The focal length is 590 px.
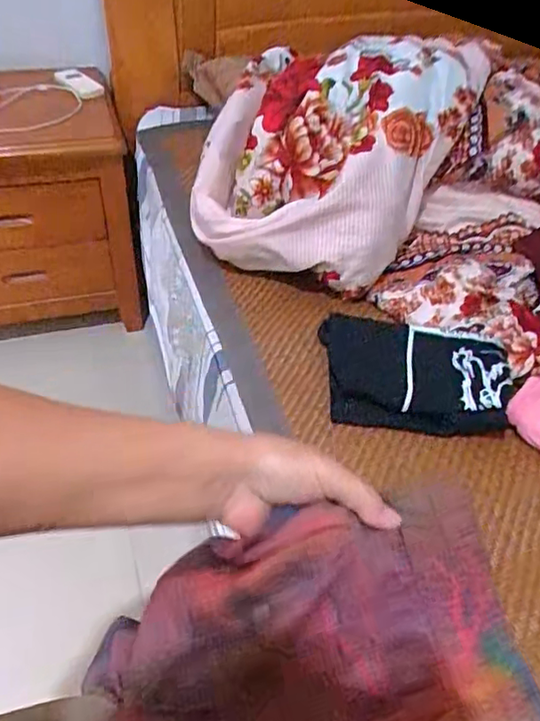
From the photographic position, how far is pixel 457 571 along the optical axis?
0.351 meters

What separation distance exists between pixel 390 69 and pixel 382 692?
0.725 m

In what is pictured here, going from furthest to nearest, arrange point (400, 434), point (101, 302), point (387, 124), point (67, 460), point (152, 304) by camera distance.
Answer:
point (101, 302) → point (152, 304) → point (387, 124) → point (400, 434) → point (67, 460)

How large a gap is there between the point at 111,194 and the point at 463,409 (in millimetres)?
938

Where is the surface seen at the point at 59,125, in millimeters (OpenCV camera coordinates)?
(-416, -462, 1162)

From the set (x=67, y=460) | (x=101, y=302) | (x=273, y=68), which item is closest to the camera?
(x=67, y=460)

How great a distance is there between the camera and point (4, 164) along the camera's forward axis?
1.129 meters

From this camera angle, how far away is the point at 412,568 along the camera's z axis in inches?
13.90

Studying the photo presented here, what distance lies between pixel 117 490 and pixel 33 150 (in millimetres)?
1028

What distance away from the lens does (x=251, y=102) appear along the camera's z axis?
0.836 m

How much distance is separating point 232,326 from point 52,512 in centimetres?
50.5

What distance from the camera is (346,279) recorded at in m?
0.785

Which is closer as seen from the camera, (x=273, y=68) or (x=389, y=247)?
(x=389, y=247)

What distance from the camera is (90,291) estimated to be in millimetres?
1431

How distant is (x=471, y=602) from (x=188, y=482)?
0.179 m

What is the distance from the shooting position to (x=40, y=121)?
118.2 centimetres

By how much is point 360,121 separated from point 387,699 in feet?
2.194

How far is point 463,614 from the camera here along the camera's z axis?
343 mm

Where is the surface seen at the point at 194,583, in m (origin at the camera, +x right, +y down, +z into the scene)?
(-0.056, 0.164, 0.435)

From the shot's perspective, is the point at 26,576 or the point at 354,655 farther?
the point at 26,576

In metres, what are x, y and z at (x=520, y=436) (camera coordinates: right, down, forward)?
(0.283, 0.086, 0.672)

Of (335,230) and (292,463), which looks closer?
(292,463)

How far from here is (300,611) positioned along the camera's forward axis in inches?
14.13
